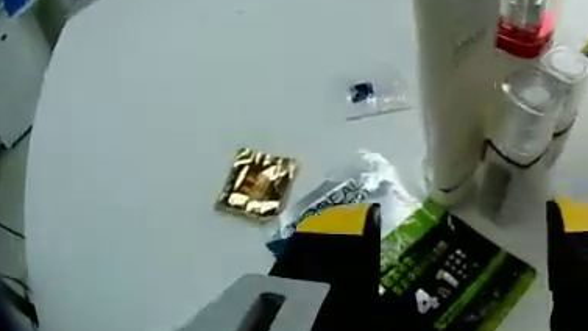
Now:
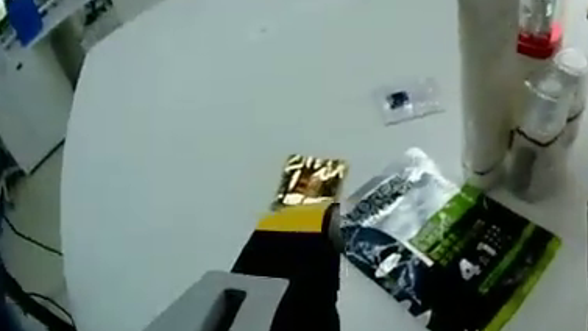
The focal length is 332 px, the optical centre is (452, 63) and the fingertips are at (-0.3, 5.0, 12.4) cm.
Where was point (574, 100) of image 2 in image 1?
[563, 113]
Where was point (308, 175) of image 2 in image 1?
[257, 173]
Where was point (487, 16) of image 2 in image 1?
out of view
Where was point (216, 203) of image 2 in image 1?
[164, 198]
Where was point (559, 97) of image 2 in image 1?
[544, 111]
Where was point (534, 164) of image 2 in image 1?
[508, 185]
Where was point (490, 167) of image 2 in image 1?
[457, 183]
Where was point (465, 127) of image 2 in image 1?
[426, 129]
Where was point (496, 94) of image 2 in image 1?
[466, 94]
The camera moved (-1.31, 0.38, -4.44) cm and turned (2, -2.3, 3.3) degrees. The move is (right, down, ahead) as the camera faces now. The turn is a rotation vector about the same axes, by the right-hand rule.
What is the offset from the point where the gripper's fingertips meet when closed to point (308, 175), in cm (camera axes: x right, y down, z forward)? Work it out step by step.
Match in image 1: (257, 173)
Lens distortion: too large to triangulate
Estimated depth ≈ 27.5 cm
Right of the camera ≈ -13.4 cm
Down from the camera ≈ 10.4 cm
From the fingertips = (right, down, depth) − fingertips = (-13.4, 10.4, 27.5) − (-0.3, 5.0, 12.4) = (-13.1, 5.4, 15.1) cm
Would the fingertips close on that exact spot? no
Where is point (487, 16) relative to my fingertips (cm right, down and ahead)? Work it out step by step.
Match in image 1: out of view, so can't triangulate
Estimated depth ≈ 17.0 cm
Right of the camera = (x − centre x) × depth ÷ focal length = (487 − 452) × 17.0 ÷ 332 = 1.8 cm
Down from the camera = (y − centre y) × depth ÷ focal length = (16 − 63) × 17.0 ÷ 332 = -2.4 cm
From the fingertips = (right, down, depth) − fingertips = (1.8, -2.4, 17.0) − (-0.3, 5.0, 12.4) = (2.1, -7.4, 4.6) cm
Would the fingertips close on that exact spot? no
